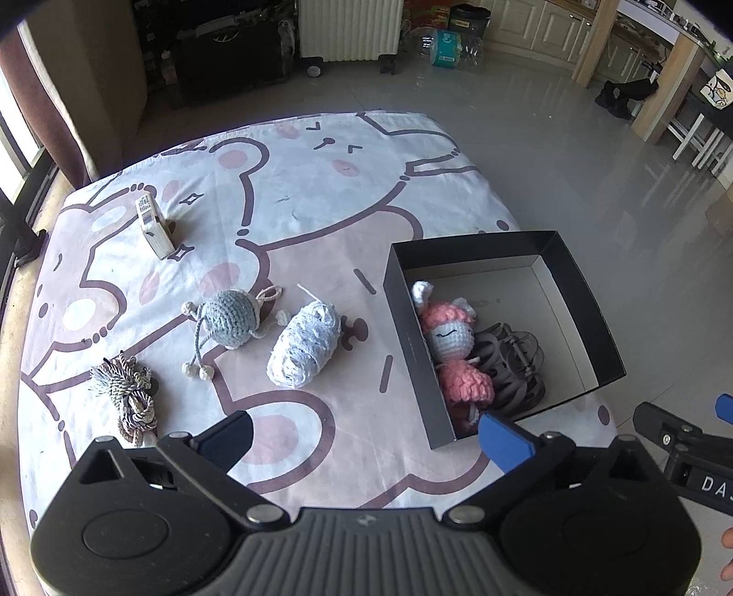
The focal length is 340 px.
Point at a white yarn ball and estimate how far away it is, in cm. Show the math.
Position in the image: (303, 348)
Endpoints: (278, 386), (332, 305)
Apparent size = sqrt((332 - 278)^2 + (386 - 305)^2) = 97 px
Real size: about 8.4 cm
Distance from the camera = focal length * real size / apparent size = 340 * 8.4 / 97 = 29.4 cm
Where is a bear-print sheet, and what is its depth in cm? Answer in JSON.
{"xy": [309, 201], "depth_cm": 40.4}
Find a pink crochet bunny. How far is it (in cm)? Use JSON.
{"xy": [446, 323], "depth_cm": 28.4}
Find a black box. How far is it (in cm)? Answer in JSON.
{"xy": [522, 280], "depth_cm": 37.6}
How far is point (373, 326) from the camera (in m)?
0.34
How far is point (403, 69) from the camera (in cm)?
98.8
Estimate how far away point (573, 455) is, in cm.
8.3
